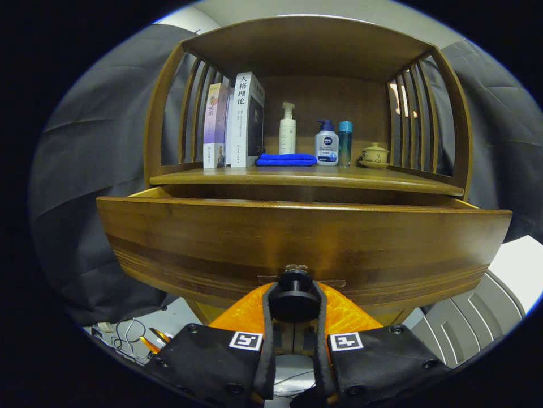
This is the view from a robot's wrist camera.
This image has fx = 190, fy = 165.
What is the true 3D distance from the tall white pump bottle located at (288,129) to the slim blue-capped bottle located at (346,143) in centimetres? Best guess: 15.4 centimeters.
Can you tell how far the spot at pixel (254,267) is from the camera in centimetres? Depth: 14.9 centimeters.
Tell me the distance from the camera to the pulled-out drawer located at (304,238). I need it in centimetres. I'd say 13.4 centimeters.
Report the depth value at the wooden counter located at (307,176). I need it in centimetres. That's 23.2 centimeters.
